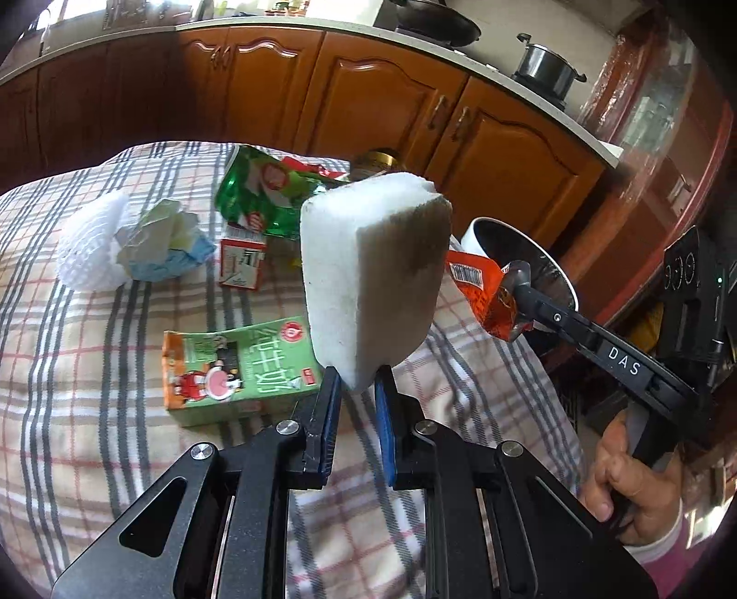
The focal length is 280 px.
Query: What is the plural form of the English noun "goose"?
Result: Geese
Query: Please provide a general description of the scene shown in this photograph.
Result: A gripper with dark jaws holds a white, slightly dirty block resembling a sponge above a table covered with a plaid cloth. Various discarded items, including a green carton and crumpled material, lie on the table, while a hand at the right holds another black gripping device. Wooden kitchen cabinets and cookware are visible in the background.
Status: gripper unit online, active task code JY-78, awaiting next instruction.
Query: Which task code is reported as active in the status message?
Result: JY-78
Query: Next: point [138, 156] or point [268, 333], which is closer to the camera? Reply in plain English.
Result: Point [268, 333] is nearer the lens.
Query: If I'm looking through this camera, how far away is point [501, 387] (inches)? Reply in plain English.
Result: That's 8.3 inches.
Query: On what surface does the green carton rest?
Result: The green carton rests on a table covered with a plaid cloth.
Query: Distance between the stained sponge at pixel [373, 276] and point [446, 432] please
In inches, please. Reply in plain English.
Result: approx 1.9 inches
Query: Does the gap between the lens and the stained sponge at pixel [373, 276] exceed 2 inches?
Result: Yes.
